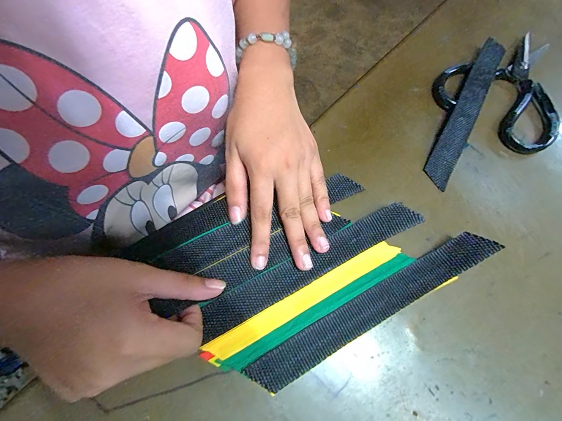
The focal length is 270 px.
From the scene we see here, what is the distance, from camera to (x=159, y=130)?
211 mm

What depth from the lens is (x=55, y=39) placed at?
0.142 m

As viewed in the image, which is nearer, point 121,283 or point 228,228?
point 121,283

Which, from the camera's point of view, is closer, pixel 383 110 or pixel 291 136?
pixel 291 136

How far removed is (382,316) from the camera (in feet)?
0.702

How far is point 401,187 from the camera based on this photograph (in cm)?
26.0

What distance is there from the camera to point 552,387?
0.666ft

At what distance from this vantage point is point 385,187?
259 mm

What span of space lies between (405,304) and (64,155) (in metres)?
0.271

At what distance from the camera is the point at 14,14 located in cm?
12.8

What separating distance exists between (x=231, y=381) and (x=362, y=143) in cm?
24.4

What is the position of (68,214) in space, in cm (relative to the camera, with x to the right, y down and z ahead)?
(-16.7, 0.3, 21.2)

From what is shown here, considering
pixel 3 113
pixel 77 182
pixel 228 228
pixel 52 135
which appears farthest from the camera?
pixel 228 228

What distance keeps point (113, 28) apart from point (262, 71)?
11.2cm

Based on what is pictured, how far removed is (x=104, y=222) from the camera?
250 millimetres

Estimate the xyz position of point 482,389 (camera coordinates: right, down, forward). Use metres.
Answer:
(0.153, 0.135, 0.202)

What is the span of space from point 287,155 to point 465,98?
0.732ft

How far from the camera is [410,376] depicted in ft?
0.664

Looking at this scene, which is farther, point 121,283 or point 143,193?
point 143,193

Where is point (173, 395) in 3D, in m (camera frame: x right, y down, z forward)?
(-0.074, 0.129, 0.188)

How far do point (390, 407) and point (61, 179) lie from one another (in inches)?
11.12

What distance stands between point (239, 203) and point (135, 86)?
0.109 meters

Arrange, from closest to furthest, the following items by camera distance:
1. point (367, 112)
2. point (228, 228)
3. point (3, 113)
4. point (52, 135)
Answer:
point (3, 113), point (52, 135), point (228, 228), point (367, 112)
